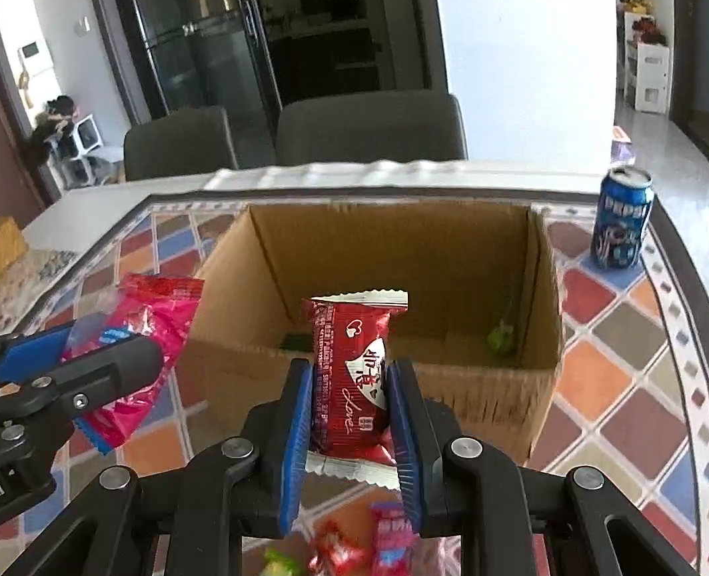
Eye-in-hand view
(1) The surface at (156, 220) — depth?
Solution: ~71.0 cm
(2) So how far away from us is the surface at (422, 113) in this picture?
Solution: ~67.9 cm
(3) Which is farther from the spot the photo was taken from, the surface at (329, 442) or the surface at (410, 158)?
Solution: the surface at (410, 158)
